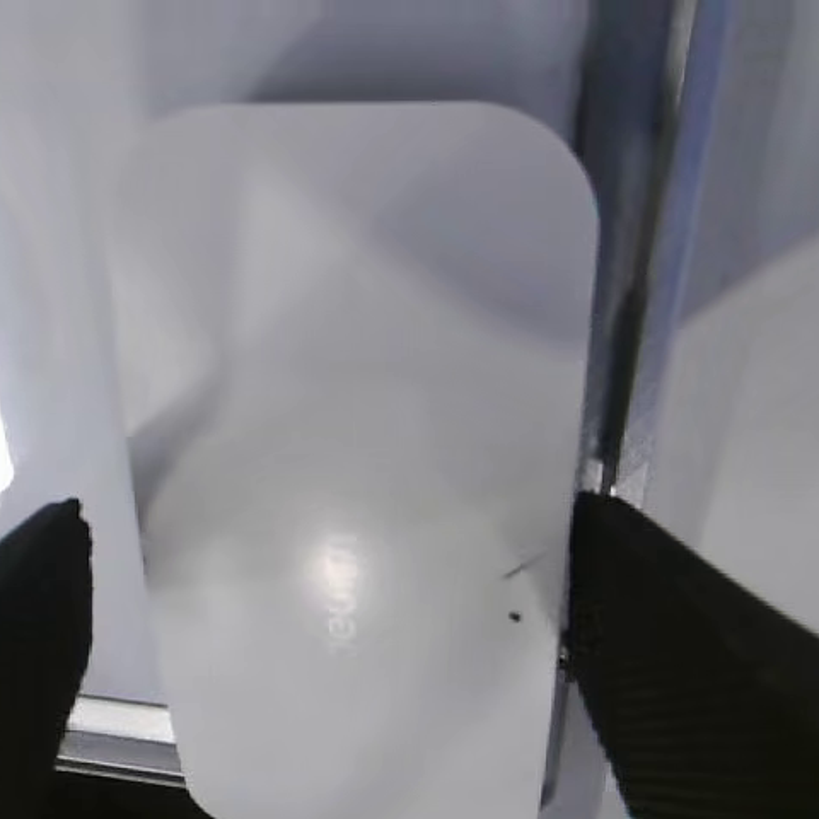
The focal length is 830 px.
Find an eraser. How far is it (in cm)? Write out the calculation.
Position in the image: (364, 394)
Edges: (132, 460), (575, 460)
Size in the image = 575 − 132 = 443 px
Physical size ≈ 6.0 cm
Distance from the camera = focal length × physical size / size in the image = 830 × 6.0 / 443 = 11.2 cm
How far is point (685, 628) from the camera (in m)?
0.085
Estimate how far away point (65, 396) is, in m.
0.157
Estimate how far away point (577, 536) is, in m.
0.112
